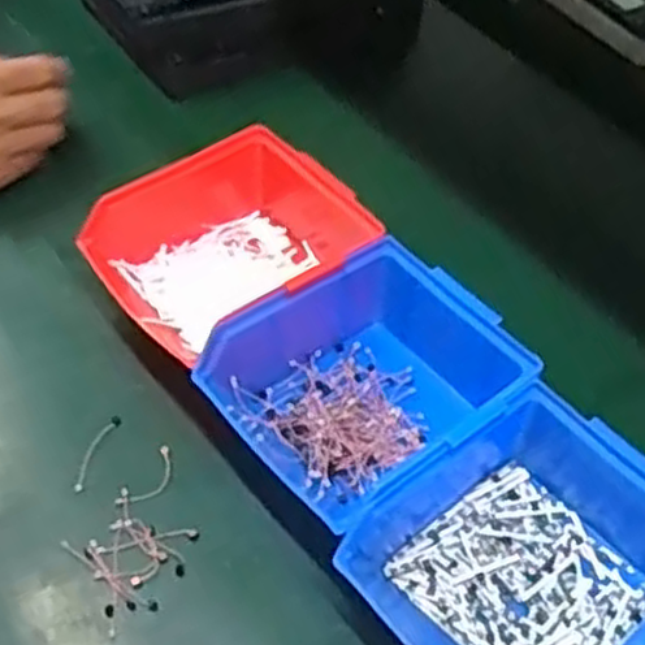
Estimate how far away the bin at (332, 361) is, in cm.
49.0
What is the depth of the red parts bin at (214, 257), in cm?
54.7
